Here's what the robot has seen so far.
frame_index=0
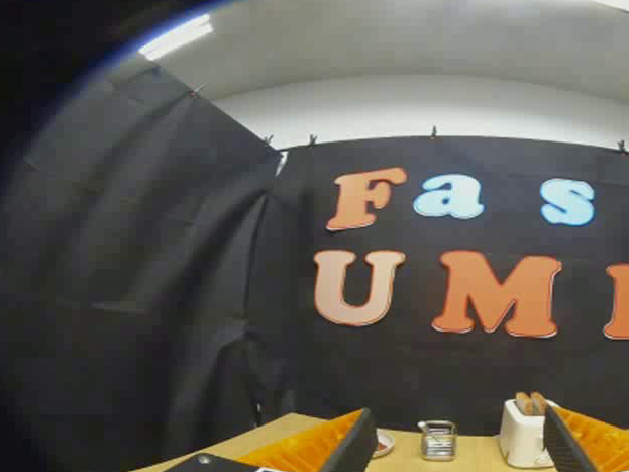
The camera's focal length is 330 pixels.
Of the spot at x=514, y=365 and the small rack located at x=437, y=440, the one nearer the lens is the small rack located at x=437, y=440.
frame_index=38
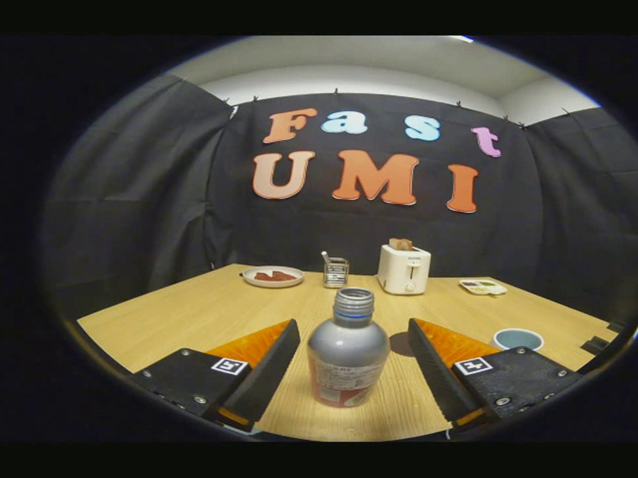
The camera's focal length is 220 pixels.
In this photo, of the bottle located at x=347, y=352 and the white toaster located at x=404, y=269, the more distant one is the white toaster.
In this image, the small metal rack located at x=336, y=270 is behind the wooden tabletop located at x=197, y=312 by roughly 0.273 meters.
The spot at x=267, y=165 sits 1.025 meters from the camera.
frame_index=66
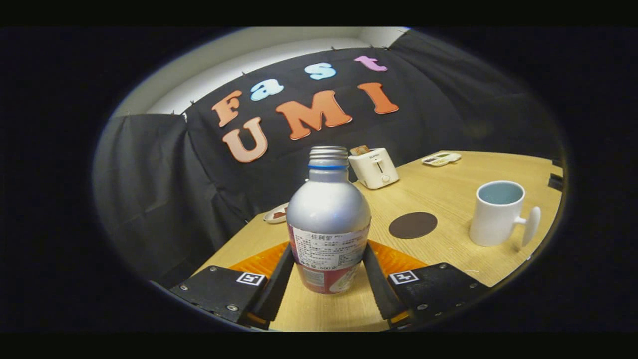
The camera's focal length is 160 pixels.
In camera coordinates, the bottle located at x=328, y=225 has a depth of 0.096 meters.
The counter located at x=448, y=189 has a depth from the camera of 0.317 meters.
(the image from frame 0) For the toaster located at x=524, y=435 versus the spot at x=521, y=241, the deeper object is the spot at x=521, y=241.
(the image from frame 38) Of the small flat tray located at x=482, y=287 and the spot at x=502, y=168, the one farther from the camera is the spot at x=502, y=168.
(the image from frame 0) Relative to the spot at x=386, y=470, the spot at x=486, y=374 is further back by 0.235 meters.
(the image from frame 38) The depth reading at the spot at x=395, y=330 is 0.381 meters.
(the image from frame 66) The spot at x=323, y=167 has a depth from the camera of 0.104 meters.
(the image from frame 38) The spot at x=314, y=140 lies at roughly 0.968 meters from the camera.
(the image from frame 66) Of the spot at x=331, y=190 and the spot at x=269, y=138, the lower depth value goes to the spot at x=331, y=190.
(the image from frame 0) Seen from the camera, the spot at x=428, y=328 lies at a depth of 0.893 meters.
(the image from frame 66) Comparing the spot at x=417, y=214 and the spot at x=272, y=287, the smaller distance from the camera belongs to the spot at x=272, y=287.
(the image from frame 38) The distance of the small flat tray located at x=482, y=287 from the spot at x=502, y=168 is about 0.739 meters.
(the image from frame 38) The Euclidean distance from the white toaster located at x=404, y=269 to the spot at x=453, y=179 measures 0.624 meters.
